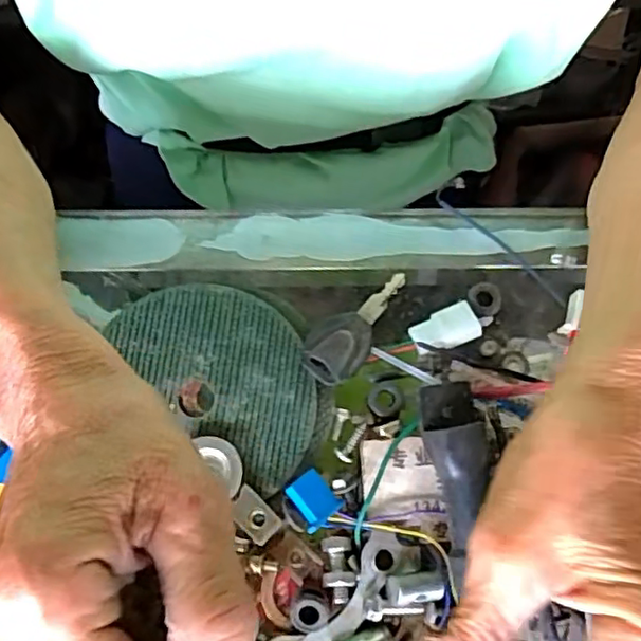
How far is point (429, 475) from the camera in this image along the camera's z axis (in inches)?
11.32

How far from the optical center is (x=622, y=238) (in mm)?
277

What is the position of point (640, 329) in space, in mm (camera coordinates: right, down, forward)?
(111, 3, 230)

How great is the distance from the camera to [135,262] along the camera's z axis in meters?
0.318

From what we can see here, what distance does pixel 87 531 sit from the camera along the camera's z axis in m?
0.166

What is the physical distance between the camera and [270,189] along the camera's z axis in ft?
1.440

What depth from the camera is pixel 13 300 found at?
229mm

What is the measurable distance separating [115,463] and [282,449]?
117mm

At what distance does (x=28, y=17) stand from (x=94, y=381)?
0.205m

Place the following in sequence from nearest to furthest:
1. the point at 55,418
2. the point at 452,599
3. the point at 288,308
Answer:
the point at 55,418 → the point at 452,599 → the point at 288,308

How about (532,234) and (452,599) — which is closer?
(452,599)

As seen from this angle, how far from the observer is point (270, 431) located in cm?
29.2

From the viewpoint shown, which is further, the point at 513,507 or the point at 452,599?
the point at 452,599

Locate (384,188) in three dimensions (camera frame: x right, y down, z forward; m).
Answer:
(0.044, -0.090, 0.453)

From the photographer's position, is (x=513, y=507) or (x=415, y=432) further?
(x=415, y=432)

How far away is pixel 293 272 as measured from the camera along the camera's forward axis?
0.316 m

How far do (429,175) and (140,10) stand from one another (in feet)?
0.771

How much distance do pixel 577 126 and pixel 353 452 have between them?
3.652 ft

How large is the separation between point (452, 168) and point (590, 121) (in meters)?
0.876

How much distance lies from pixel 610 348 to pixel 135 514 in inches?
6.35

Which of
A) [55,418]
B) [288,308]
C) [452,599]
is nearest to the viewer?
[55,418]

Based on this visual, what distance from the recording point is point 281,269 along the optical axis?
31.6cm

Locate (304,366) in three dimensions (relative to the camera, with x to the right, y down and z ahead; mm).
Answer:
(-7, 21, 297)
